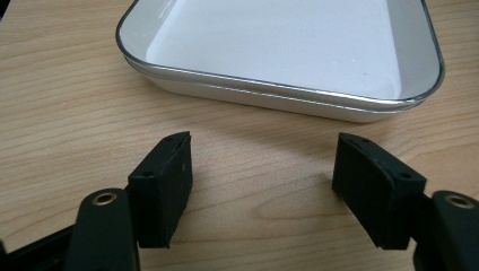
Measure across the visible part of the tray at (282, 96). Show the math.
Physical span ≈ 14.4 cm
Opposite edges: (128, 61), (443, 61)
Apparent span = 443 − 128 = 315 px
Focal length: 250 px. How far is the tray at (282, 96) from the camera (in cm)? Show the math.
Depth = focal length × physical span / apparent span = 250 × 14.4 / 315 = 11.4 cm
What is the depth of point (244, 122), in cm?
13.0
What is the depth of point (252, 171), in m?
0.12
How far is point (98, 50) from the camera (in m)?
0.15
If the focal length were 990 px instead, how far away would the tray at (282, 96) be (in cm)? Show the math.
Depth = focal length × physical span / apparent span = 990 × 14.4 / 315 = 45.3 cm
